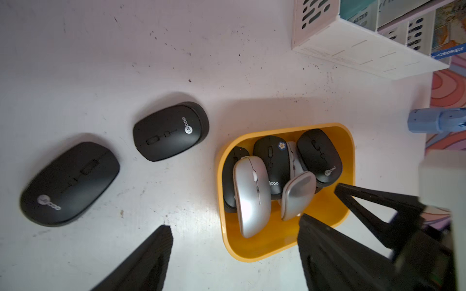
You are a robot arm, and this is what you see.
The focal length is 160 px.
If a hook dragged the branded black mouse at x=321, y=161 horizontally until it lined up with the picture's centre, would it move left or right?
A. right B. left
B
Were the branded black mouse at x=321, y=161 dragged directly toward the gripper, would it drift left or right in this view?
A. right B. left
B
